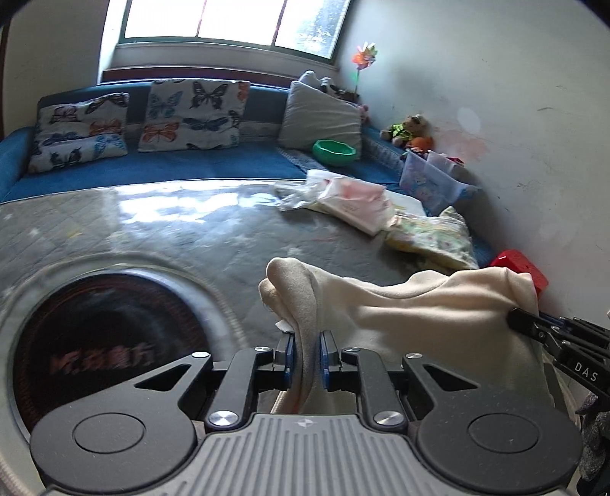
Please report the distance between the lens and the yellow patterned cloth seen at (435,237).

48.3cm.

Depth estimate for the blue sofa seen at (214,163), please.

132.1cm.

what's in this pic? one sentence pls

A black gripper faces a cream cloth at a table with a round dark disc set in it, in a room with a blue sofa, butterfly-print cushions and some soft toys.

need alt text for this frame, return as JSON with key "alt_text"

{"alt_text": "Black robot gripper in front of a cream cloth on a table, with a sofa and cushions under a window behind"}

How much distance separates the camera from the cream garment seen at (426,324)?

19.1cm.

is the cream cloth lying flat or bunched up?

It's bunched up and raised in folds, not lying flat.

